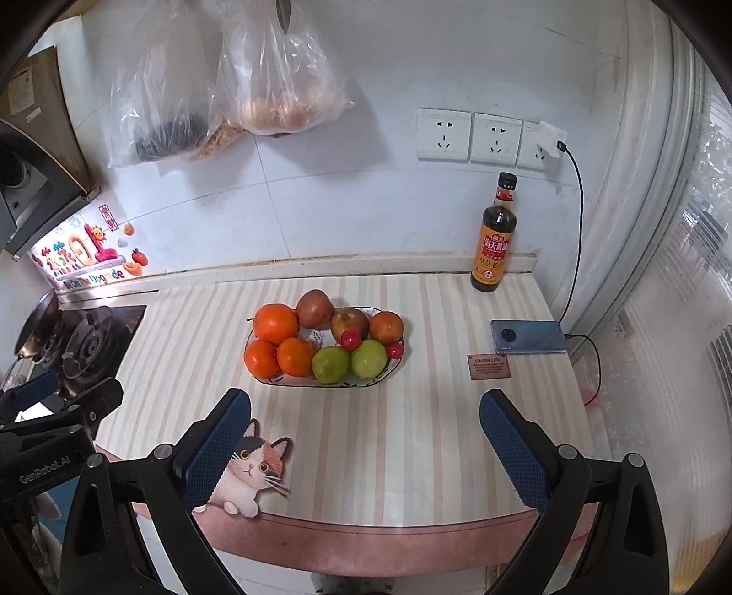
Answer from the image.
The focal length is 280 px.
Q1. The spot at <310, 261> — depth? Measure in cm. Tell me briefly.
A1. The depth of the spot at <310, 261> is 58.8 cm.

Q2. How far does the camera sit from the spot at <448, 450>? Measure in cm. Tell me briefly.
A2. The spot at <448, 450> sits 36.3 cm from the camera.

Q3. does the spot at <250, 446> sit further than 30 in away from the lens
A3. No

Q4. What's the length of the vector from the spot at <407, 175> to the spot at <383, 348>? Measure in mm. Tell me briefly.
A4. Going straight from the spot at <407, 175> to the spot at <383, 348> covers 292 mm.

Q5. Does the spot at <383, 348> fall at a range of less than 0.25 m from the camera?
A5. No

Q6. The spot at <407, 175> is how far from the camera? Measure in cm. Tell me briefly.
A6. The z-distance from the camera to the spot at <407, 175> is 44.0 cm.

